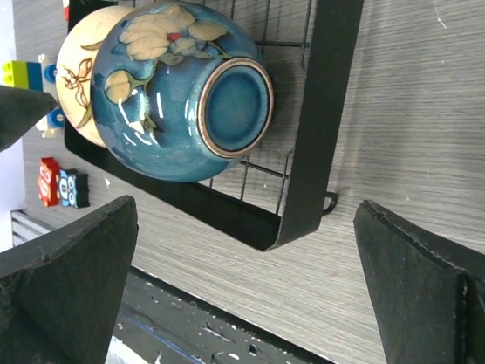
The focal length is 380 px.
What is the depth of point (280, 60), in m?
0.290
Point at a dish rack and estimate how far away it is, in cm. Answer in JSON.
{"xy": [263, 202], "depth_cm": 31.6}
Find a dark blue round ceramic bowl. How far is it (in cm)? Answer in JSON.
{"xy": [181, 89], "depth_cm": 20.1}
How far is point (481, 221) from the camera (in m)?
0.210
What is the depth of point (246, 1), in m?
0.306
